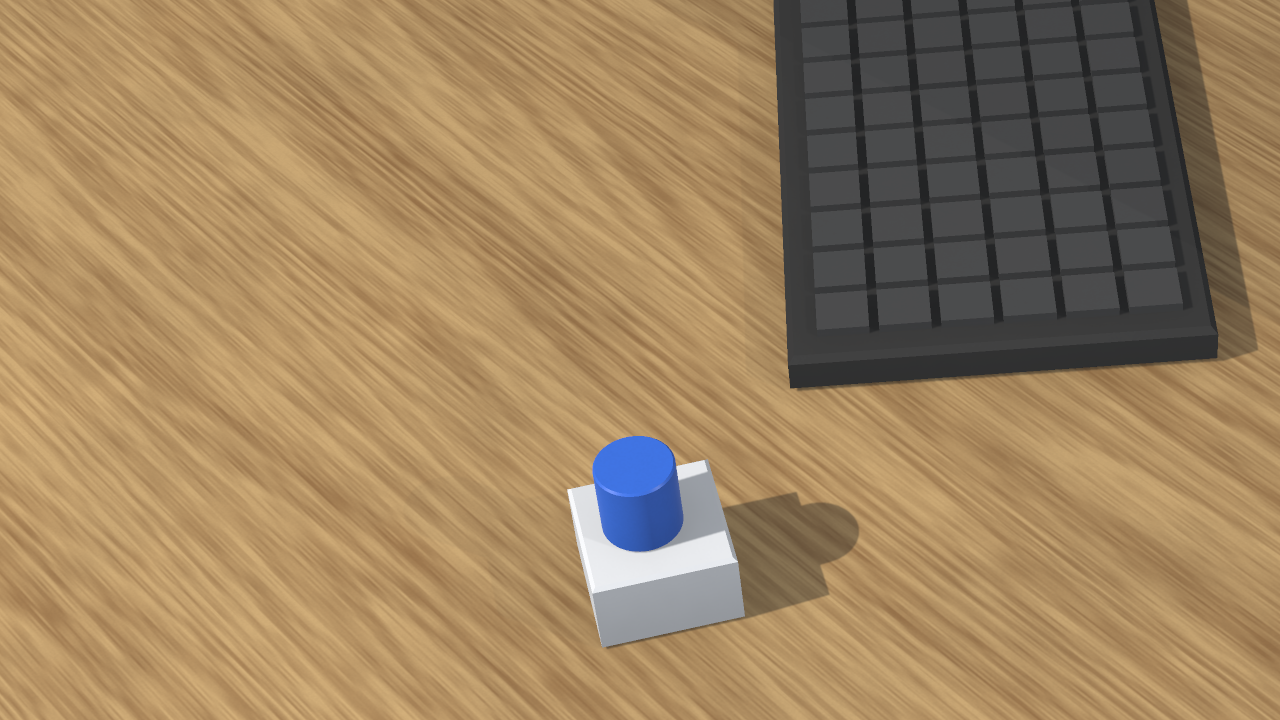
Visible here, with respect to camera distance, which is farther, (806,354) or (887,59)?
(887,59)

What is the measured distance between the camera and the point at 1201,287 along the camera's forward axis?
90.0cm

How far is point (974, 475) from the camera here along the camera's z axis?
87.4cm

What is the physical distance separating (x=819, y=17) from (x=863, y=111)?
0.176ft

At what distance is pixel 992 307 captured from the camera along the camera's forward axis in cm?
89.9

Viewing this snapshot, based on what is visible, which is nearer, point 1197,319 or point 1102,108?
point 1197,319

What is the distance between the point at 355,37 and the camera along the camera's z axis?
105.9 centimetres

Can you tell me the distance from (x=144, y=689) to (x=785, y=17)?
33.3cm

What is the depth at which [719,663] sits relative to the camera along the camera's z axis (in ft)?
2.73

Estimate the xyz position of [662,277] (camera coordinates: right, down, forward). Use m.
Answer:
(0.007, -0.027, 0.950)

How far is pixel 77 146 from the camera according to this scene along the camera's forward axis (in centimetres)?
103.1

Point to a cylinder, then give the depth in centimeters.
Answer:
(638,493), 81.5 centimeters

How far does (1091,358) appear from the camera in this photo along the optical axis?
35.23 inches

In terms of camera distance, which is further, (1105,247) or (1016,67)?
(1016,67)

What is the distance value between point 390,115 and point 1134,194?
0.26m

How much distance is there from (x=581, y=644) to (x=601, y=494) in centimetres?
5.0

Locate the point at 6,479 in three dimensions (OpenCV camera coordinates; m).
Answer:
(-0.197, 0.037, 0.917)

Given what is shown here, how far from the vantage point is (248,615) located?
2.838ft
